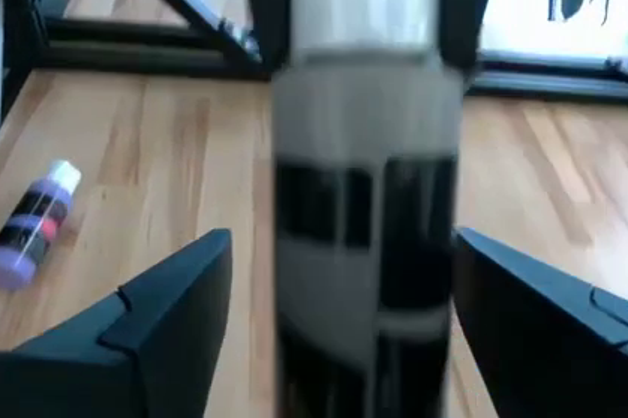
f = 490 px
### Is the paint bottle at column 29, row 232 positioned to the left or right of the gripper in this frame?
left

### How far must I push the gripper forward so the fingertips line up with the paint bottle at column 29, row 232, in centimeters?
20.5

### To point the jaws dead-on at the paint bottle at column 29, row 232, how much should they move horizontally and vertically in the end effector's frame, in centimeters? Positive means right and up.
-20.3, -10.4

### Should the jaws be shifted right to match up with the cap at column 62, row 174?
No

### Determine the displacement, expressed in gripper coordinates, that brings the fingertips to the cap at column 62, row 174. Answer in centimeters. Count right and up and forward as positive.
-20.0, -8.2, 25.8

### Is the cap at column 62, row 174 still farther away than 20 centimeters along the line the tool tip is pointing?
Yes

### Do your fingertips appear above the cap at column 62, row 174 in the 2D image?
No

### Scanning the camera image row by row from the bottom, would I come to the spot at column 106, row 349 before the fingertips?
Yes

